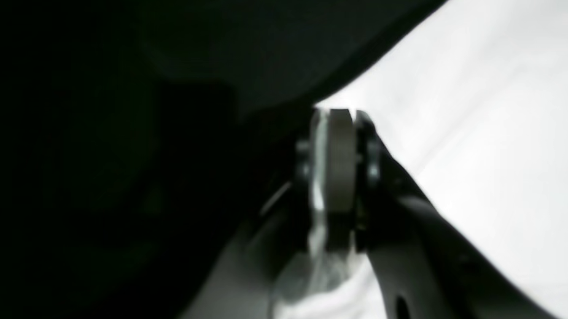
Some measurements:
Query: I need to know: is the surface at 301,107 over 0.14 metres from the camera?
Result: Yes
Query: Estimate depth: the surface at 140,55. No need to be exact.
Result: 0.20 metres
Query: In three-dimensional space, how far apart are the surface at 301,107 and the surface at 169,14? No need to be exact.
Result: 0.09 metres
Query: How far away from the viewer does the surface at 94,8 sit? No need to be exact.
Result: 0.21 metres
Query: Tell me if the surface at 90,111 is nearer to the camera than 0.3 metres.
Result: Yes
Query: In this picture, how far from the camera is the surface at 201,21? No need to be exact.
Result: 0.20 metres
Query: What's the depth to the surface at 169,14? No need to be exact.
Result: 0.20 metres
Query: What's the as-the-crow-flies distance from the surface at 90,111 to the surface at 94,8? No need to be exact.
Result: 0.06 metres
